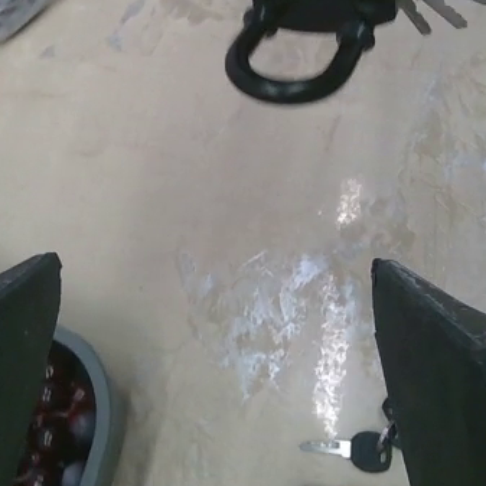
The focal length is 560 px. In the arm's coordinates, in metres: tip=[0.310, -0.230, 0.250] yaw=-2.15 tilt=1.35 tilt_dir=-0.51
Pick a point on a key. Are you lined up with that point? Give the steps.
Key: at (367, 452)
Spot straight below the gripper: (338, 397)
Gap right in the picture ≈ 0.014 m
Gap up in the picture ≈ -0.031 m
Picture right, in the arm's axes = (cos(yaw), sin(yaw)) = (cos(-2.15), sin(-2.15)) = (-0.547, -0.837)
Picture up, in the arm's axes = (-sin(yaw), cos(yaw)) = (0.837, -0.547)
Move = gap right × picture right + gap up × picture up = 0.014 × (-0.547, -0.837) + (-0.031) × (0.837, -0.547) = (-0.034, 0.005) m
New position = tip + move = (0.310, -0.230) + (-0.034, 0.005) = (0.276, -0.225) m
Distance to move = √((-0.034)² + 0.005²) = 0.034 m
Lined up (within 0.02 m)? 0.034 ≥ 0.02, so no
